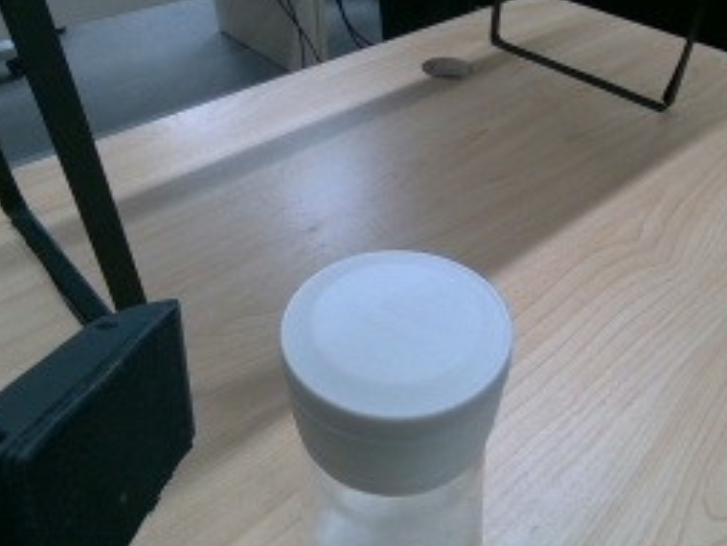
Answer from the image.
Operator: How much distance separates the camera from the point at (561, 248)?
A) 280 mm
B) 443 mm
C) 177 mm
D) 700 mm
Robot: B
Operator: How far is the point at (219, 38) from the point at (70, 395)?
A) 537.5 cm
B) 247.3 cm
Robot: B
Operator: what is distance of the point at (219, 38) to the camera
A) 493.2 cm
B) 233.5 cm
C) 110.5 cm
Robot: B
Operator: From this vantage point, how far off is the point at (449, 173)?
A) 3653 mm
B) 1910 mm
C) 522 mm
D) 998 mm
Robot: C
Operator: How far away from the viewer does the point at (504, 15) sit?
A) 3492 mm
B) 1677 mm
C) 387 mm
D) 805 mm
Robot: D
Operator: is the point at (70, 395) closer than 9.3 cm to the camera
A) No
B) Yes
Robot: B
